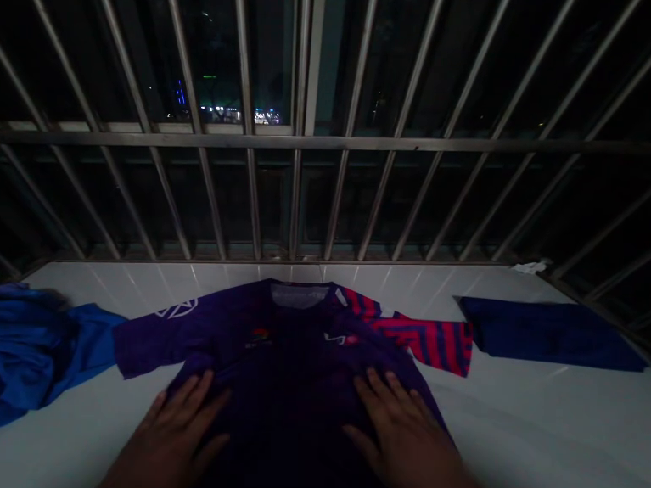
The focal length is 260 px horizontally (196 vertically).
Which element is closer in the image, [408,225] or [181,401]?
[181,401]

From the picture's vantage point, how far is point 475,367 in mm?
523

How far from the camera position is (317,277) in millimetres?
840

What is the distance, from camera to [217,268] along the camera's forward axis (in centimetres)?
78.5

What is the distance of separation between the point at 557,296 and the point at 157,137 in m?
1.10

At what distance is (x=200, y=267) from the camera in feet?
2.55

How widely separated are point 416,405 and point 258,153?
25.53 inches

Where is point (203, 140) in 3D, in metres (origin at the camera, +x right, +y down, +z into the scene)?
(-0.242, -0.272, 0.493)

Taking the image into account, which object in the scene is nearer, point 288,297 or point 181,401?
point 181,401

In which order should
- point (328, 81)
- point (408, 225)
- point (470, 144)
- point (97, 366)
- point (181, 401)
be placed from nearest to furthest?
point (181, 401) → point (97, 366) → point (328, 81) → point (470, 144) → point (408, 225)

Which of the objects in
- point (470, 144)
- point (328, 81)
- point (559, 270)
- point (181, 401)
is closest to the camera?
point (181, 401)

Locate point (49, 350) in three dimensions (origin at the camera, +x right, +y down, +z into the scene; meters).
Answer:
(-0.468, 0.241, 0.391)

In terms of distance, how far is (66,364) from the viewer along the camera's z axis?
40.9 centimetres

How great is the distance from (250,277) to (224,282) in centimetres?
8.8

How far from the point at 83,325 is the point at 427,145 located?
0.86 m

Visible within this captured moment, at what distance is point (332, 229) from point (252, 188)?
251mm

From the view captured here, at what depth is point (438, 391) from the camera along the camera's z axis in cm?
46.8

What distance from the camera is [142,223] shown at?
0.65 metres

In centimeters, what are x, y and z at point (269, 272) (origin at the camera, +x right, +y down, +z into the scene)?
(-17.9, 12.0, 82.1)

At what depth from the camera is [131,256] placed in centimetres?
71.8

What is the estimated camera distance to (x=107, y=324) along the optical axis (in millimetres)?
501

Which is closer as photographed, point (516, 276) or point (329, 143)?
point (329, 143)

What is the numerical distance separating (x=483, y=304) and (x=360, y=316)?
27.1cm
